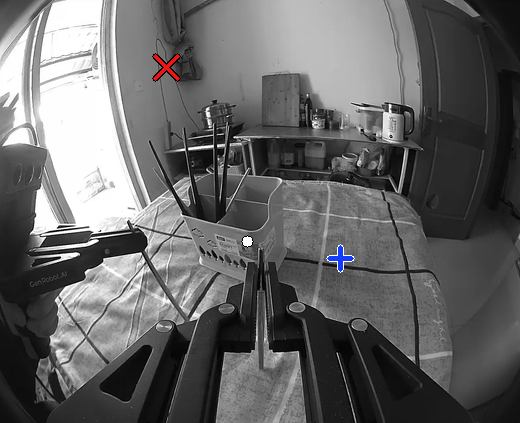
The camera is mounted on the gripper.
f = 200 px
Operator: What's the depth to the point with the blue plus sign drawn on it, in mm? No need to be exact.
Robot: 320 millimetres
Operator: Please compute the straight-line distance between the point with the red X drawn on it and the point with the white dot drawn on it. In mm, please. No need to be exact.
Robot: 1730 millimetres
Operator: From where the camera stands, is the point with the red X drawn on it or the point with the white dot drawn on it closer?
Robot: the point with the white dot drawn on it
